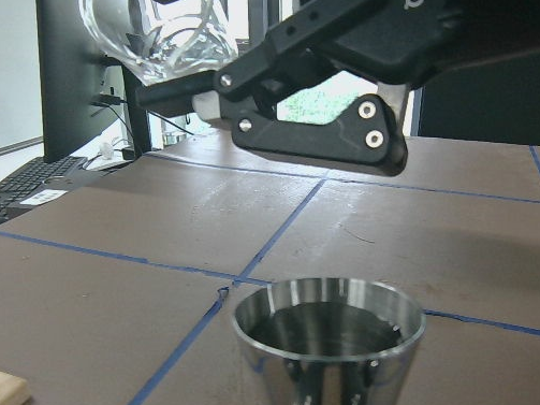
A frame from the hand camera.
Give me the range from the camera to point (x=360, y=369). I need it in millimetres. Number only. 157
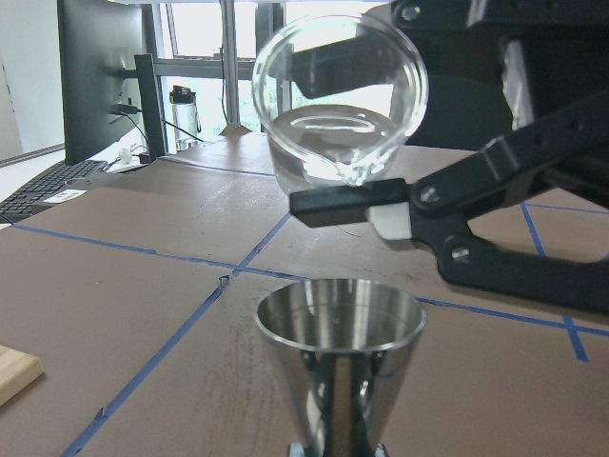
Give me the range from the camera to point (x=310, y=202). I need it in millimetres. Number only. 145
